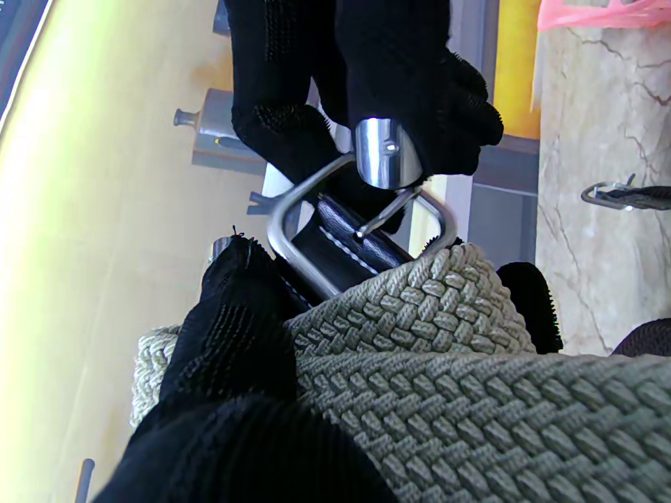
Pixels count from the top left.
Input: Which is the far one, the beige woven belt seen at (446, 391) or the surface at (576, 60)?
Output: the surface at (576, 60)
